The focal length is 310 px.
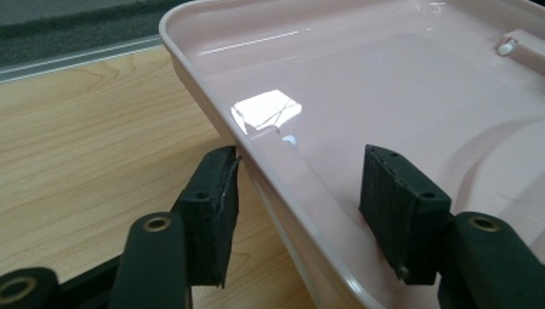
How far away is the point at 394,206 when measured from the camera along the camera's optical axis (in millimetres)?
81

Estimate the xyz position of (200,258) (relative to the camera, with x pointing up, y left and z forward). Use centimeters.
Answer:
(-2.5, 1.7, 7.4)

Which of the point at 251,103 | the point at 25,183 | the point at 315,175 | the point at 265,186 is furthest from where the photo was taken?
the point at 25,183

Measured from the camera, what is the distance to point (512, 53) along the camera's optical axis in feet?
0.628

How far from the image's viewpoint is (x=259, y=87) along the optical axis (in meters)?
0.163

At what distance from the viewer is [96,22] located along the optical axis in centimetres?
107.9

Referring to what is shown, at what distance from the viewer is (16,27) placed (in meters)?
1.000

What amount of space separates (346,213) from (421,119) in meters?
0.083

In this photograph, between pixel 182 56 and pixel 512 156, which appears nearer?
pixel 182 56

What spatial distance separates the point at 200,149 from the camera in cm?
21.5

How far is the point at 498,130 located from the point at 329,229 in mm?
111

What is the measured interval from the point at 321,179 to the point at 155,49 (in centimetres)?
20.7

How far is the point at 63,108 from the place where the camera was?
212mm

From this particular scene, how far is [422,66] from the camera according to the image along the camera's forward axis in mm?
185

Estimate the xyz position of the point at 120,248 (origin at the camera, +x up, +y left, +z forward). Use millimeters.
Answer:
(-52, 85, 172)

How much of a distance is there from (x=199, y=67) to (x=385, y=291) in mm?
134

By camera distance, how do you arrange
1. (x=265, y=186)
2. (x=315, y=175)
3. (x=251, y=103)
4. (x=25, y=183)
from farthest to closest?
1. (x=25, y=183)
2. (x=251, y=103)
3. (x=315, y=175)
4. (x=265, y=186)

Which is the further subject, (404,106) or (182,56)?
(404,106)

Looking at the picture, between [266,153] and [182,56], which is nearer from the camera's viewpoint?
[182,56]

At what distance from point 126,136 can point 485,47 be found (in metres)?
0.244

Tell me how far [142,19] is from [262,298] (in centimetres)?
121.5

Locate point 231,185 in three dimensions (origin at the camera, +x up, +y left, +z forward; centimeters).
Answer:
(-0.9, 1.2, 8.6)

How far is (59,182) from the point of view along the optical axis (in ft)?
0.603
